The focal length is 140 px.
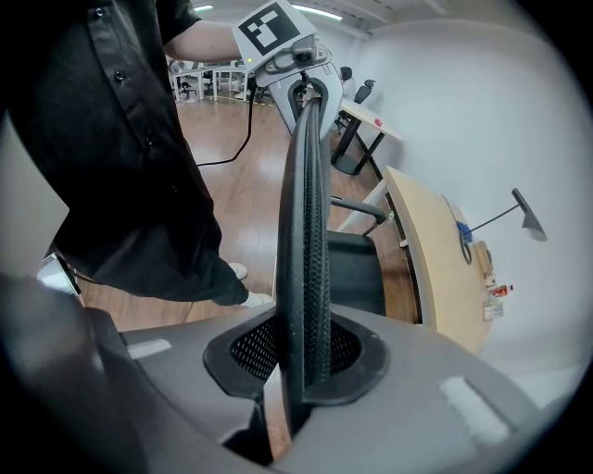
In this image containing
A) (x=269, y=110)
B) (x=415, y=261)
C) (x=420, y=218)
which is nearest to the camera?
(x=415, y=261)

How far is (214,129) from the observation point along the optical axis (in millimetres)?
1582

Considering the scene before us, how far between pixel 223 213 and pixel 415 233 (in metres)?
1.262

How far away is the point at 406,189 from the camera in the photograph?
0.553 m

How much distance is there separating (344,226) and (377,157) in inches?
69.24

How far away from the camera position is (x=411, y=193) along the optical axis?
1.803 ft

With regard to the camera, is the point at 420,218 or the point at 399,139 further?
the point at 399,139

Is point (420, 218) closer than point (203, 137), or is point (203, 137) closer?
point (420, 218)

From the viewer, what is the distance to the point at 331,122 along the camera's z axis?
0.163m

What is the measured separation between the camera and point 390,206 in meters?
1.692

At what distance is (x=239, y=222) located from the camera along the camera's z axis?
1.085 metres

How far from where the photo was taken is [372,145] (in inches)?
59.60

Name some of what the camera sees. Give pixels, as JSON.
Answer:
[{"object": "backrest", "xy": [305, 231]}]

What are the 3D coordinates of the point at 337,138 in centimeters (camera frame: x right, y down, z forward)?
(71.6, -179.8, 229.2)

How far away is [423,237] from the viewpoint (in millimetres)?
431

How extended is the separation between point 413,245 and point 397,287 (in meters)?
1.082

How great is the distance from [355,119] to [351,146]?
1.023 metres

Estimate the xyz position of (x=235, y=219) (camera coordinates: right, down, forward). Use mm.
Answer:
(-525, -112, 1086)
